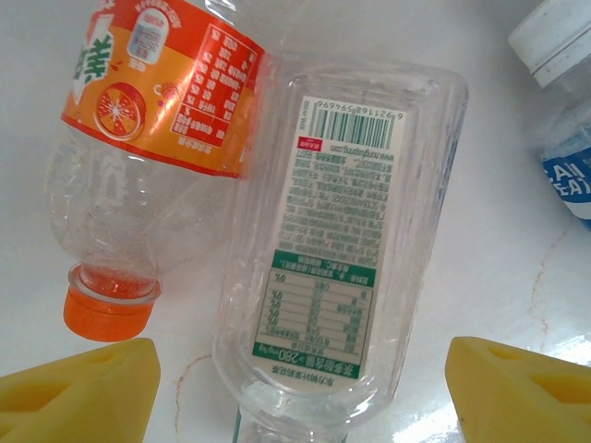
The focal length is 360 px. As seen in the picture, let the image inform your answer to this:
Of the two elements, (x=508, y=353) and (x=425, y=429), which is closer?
(x=508, y=353)

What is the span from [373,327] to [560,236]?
0.320 ft

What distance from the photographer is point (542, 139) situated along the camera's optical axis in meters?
0.138

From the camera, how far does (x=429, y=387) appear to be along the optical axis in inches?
6.00

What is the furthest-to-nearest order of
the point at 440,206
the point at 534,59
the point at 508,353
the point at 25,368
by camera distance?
1. the point at 25,368
2. the point at 440,206
3. the point at 534,59
4. the point at 508,353

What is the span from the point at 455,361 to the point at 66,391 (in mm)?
85

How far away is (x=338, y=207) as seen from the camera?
9.6 cm

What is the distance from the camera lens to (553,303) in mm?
144

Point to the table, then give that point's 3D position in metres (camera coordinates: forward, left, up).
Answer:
[499, 240], at (0.143, -0.081, -0.008)

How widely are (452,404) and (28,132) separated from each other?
0.219 metres

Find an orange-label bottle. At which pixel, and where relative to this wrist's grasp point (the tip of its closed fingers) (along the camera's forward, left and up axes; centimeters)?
[152, 120], offset (0.1, 3.9, 6.1)

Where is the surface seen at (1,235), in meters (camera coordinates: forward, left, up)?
(0.166, 0.136, -0.007)

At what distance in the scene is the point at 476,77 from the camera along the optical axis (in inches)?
5.44

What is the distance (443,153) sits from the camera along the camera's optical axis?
142 mm

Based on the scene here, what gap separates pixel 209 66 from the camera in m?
0.097

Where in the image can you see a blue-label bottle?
(562,101)

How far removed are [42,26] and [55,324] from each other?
0.435 feet

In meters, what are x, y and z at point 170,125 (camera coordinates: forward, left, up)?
(0.097, 0.034, 0.026)

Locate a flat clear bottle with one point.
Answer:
[332, 249]

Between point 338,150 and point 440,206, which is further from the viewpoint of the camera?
point 440,206

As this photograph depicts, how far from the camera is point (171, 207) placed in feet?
0.374
